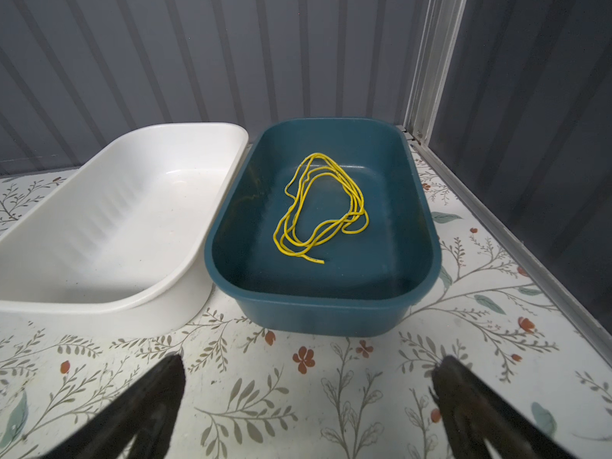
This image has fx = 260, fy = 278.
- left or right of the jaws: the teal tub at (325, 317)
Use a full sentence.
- Relative to the end effector, the teal tub at (325, 317) falls on the right.
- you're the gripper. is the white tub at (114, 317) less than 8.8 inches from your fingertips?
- Yes.
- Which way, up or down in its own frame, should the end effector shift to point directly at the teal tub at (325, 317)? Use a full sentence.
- For pointing at the teal tub at (325, 317), the required vertical shift in the gripper frame is down.
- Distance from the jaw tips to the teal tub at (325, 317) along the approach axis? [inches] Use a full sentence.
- Projected onto the approach axis, the distance from the fingertips to the teal tub at (325, 317) comes to 2.4 inches.
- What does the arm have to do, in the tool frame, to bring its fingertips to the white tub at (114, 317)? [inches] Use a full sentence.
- Using the gripper's own axes, the move from the fingertips to the white tub at (114, 317) is 4.8 inches left, 1.5 inches down and 2.4 inches forward.
